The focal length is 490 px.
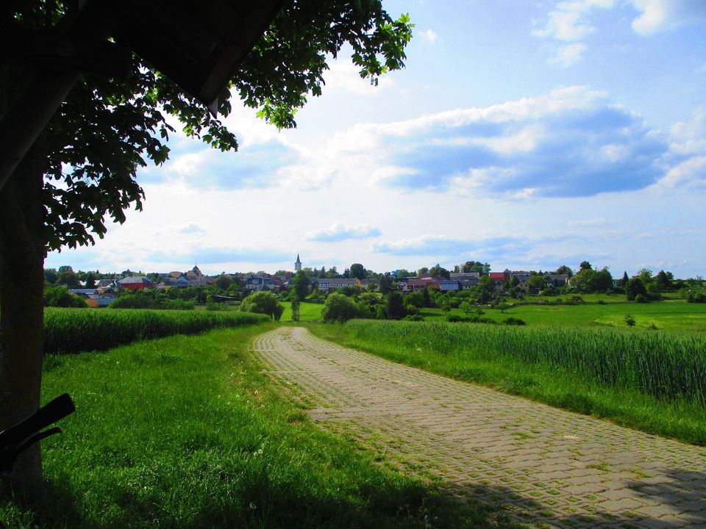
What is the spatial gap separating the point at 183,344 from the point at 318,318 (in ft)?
195

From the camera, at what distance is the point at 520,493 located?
15.0ft

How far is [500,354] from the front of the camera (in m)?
15.5

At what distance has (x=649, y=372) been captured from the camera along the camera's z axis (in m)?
10.2

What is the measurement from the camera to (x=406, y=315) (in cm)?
5912

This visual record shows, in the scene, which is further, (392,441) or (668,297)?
(668,297)

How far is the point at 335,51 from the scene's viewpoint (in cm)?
525

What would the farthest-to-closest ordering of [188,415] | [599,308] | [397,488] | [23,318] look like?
[599,308], [188,415], [397,488], [23,318]

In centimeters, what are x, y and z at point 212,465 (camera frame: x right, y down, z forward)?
(-127, 183, 443)

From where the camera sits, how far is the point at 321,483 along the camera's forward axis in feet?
14.2

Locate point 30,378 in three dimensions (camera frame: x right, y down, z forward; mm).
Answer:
(-2435, 858, 3686)

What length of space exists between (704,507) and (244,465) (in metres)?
4.08

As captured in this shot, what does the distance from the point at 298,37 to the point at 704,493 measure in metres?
5.83

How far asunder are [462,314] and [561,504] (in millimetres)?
49271

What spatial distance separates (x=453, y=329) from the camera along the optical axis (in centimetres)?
1997

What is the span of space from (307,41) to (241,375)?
8342mm

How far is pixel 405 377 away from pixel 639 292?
55984 mm

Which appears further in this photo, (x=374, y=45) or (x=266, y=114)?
(x=266, y=114)

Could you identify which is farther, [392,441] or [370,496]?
[392,441]

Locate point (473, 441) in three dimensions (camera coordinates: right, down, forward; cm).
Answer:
(160, 236, 650)

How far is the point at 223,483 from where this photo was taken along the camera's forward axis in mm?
4055

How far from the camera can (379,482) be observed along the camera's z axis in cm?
454

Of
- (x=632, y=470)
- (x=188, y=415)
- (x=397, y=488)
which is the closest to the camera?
(x=397, y=488)
